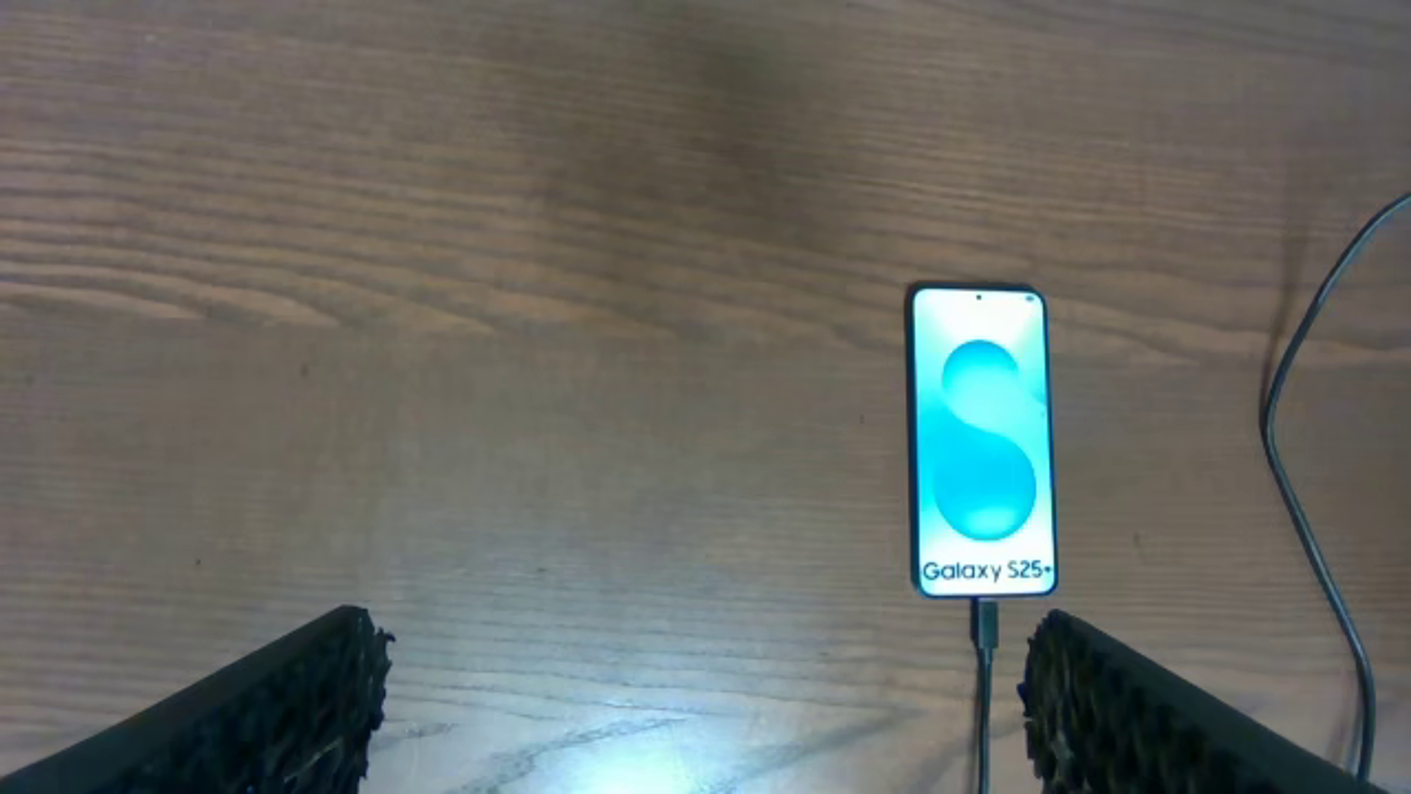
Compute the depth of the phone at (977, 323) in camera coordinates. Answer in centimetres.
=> about 36.9 centimetres
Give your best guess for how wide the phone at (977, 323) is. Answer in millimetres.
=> about 74 millimetres
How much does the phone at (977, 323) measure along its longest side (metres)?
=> about 0.157 metres
